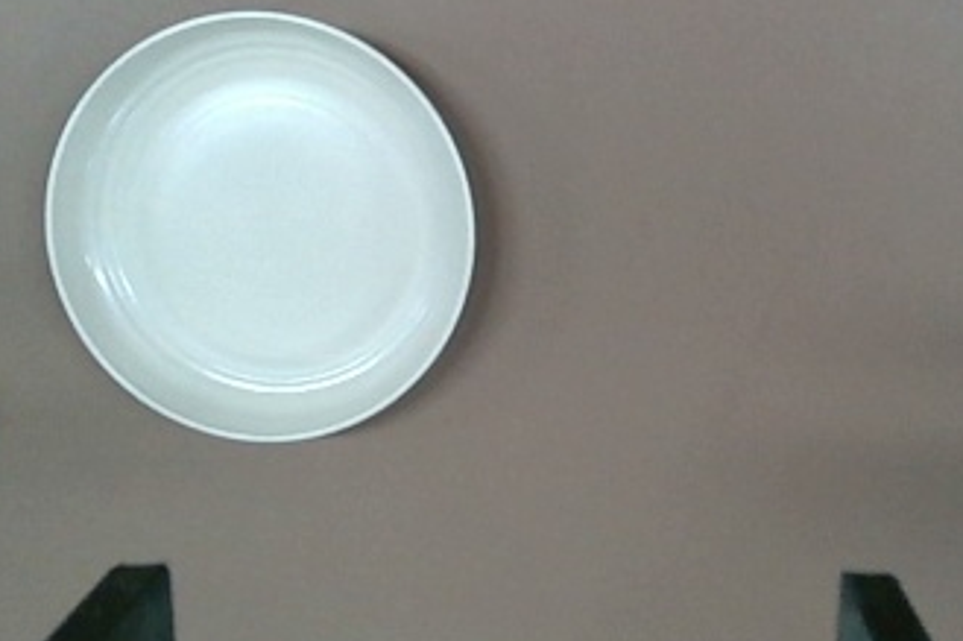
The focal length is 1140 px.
Q1. Tell me how far the end effector's fingertips are from the plate located at column 261, row 226. Answer in mm. Return JSON.
A1. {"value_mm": 400}

